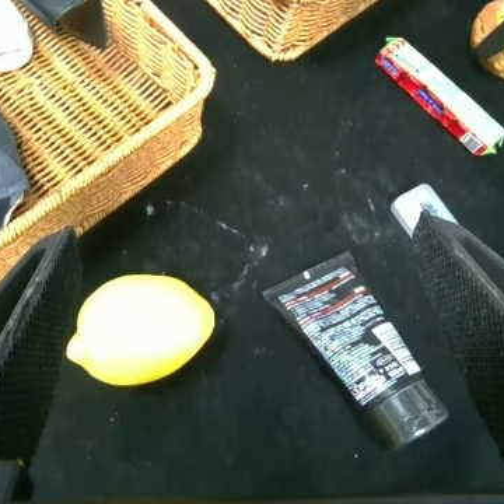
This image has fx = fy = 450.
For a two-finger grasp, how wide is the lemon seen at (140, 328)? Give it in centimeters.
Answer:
6.9 cm
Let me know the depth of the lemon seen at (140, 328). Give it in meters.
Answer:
0.257 m
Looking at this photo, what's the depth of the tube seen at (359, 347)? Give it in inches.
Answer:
11.5 in
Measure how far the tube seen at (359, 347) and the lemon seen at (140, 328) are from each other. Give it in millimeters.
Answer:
142 mm
